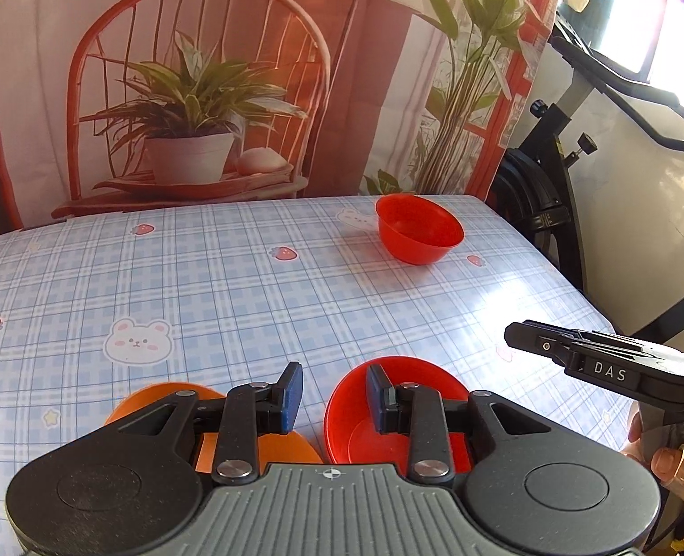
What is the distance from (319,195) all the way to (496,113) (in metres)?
0.435

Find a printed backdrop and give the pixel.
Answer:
(205,100)

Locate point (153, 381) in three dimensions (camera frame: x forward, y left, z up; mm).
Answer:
(225, 147, -80)

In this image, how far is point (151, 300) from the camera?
0.280 metres

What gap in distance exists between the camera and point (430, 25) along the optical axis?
1.405 ft

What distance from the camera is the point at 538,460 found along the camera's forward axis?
54mm

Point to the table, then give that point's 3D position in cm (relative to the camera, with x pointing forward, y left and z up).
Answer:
[249, 292], at (31.6, 8.9, -1.4)

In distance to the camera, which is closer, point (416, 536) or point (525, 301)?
point (416, 536)

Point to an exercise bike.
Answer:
[562,176]

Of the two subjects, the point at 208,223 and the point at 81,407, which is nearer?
the point at 81,407

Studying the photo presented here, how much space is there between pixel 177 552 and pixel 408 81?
624 mm

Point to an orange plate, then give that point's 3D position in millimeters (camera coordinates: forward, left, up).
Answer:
(148, 393), at (171, 117, -69)

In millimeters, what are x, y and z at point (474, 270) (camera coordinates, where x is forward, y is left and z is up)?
(429, -178, 11)

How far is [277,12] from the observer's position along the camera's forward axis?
343mm

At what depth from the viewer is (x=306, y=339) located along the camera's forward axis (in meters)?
0.291

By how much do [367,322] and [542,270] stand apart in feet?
1.155

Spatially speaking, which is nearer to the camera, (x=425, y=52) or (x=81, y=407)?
(x=81, y=407)

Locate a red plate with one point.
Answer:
(361, 418)

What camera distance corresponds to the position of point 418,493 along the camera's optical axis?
0.166 ft

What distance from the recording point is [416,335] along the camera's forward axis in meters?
0.323

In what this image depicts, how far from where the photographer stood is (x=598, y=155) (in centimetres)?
75.8

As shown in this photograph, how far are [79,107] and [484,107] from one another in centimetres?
72.9

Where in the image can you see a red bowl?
(419, 234)
